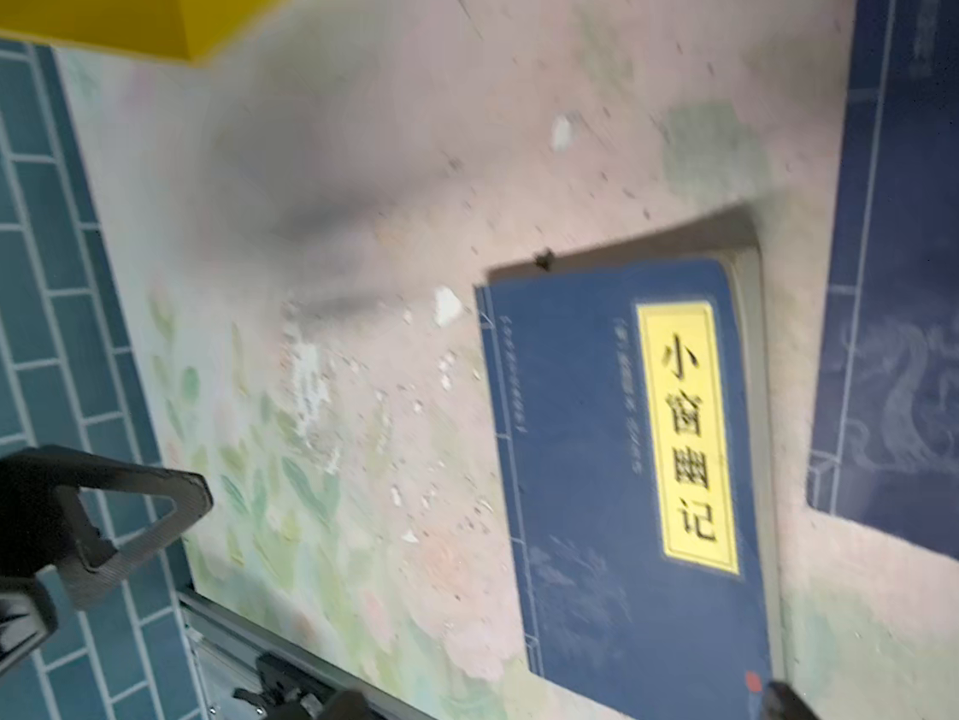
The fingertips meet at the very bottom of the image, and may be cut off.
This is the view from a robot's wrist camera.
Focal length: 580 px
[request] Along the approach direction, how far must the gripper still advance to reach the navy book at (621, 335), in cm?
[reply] 14.0
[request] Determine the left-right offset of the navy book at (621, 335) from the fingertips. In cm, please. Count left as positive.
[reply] -2.7
